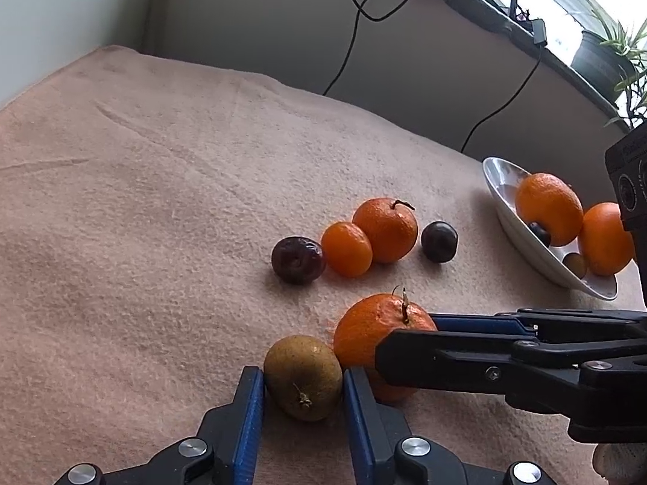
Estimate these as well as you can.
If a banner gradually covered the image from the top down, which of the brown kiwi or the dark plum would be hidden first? the dark plum
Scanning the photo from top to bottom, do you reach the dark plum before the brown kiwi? yes
